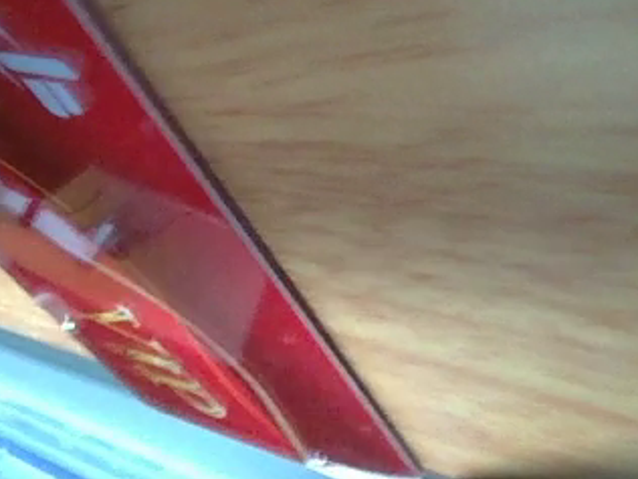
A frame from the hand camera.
Of the surface at x=285, y=31 and the surface at x=200, y=397, which one is farther from the camera? Answer: The surface at x=200, y=397 sits farther back.
what depth is the surface at x=602, y=239 at Answer: Maybe 0.044 m.
How far is the surface at x=368, y=281 from me, looking through this camera? Answer: Roughly 0.062 m from the viewpoint.
Report the depth value at the surface at x=398, y=304. Answer: 0.063 m or so.
